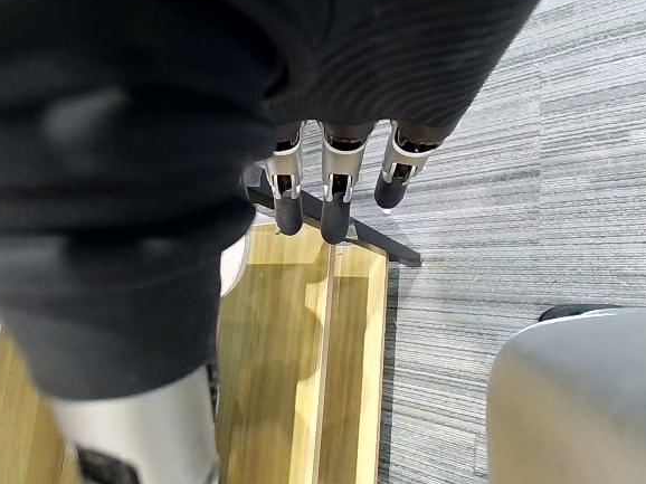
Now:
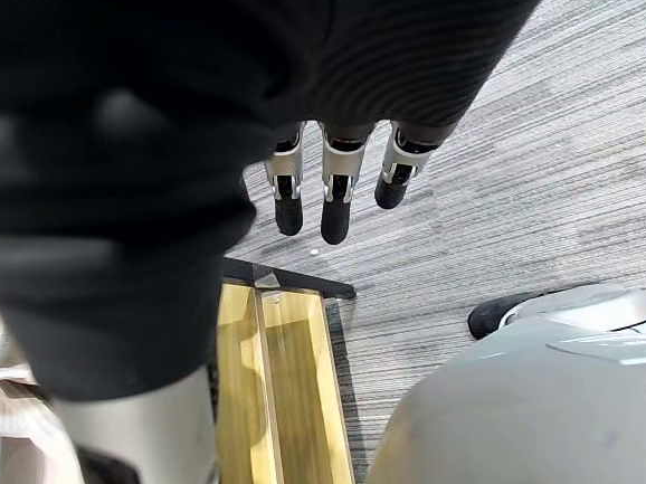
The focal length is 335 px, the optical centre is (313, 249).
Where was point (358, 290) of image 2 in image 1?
[424, 260]
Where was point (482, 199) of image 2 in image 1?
[596, 192]
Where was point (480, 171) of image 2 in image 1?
[602, 160]
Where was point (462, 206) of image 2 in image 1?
[570, 195]
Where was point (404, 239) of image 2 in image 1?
[490, 218]
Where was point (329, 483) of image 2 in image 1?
[355, 432]
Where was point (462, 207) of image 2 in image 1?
[569, 196]
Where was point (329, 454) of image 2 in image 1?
[360, 407]
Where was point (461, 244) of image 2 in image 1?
[555, 236]
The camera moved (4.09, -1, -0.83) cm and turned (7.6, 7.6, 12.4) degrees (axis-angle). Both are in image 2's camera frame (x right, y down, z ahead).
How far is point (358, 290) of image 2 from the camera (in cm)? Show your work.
In image 1: (424, 260)
Lens distortion: small
Corrected for the turn = (424, 260) rotated by (-7.6, -7.6, -12.4) degrees = (382, 285)
Parallax in x = 382 - 358 = 24 px
Pixels from centre = 382 - 313 = 69 px
Depth = (focal length * move right - pixels from centre * move ahead) / parallax = (335 * 4.09 - 69 * (-0.83)) / 24 = (1370.15 - (-57.27)) / 24 = 1427.42 / 24 = 59.5 cm
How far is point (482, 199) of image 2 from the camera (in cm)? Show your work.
In image 1: (596, 192)
Lens distortion: small
Corrected for the turn = (596, 192) rotated by (-7.6, -7.6, -12.4) degrees = (511, 192)
Parallax in x = 511 - 482 = 29 px
Pixels from centre = 511 - 313 = 198 px
Depth = (focal length * move right - pixels from centre * move ahead) / parallax = (335 * 4.09 - 198 * (-0.83)) / 29 = (1370.15 - (-164.34)) / 29 = 1534.49 / 29 = 52.9 cm
